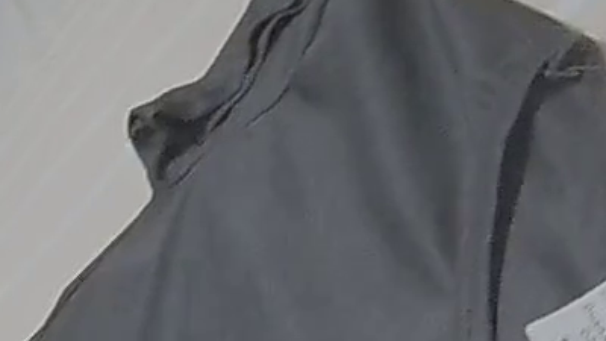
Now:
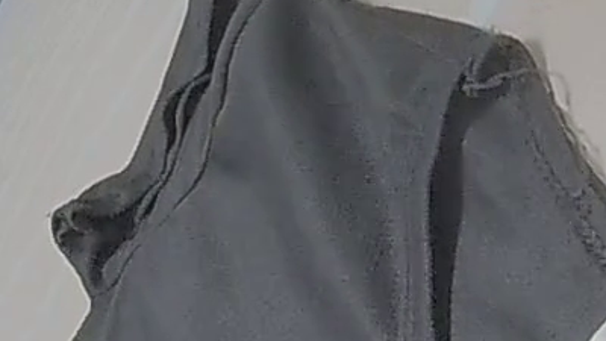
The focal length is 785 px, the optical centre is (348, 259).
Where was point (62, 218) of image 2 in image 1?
[140, 116]
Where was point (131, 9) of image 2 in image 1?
out of view
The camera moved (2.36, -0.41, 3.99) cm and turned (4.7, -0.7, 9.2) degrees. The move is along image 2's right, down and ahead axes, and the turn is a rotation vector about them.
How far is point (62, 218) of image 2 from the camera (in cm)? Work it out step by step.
Match in image 1: (140, 116)
Lens distortion: too large to triangulate
Estimated depth ≈ 35.4 cm
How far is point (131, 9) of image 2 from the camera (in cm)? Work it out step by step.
Match in image 1: out of view, so can't triangulate
Estimated depth ≈ 50.1 cm
